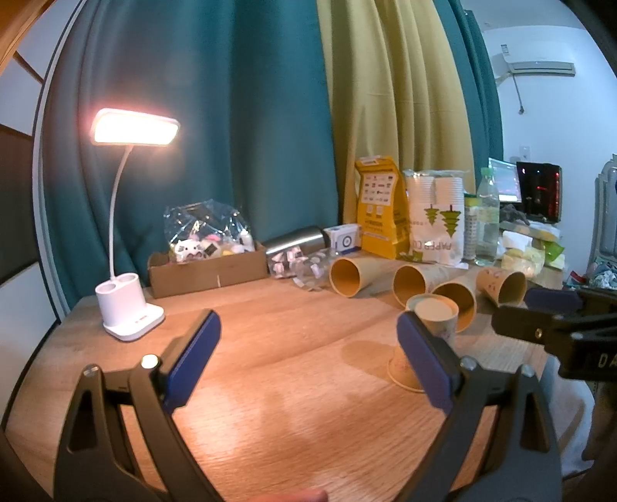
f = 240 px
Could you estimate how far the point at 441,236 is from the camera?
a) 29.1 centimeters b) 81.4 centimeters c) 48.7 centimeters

c) 48.7 centimeters

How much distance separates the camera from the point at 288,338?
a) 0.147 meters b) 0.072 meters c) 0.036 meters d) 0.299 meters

d) 0.299 meters

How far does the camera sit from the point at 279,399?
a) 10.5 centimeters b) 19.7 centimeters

b) 19.7 centimeters

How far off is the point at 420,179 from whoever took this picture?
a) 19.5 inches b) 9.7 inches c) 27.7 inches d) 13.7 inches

a) 19.5 inches

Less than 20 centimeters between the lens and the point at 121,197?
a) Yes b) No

b) No

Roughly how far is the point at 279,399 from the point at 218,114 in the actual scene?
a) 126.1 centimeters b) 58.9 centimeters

b) 58.9 centimeters

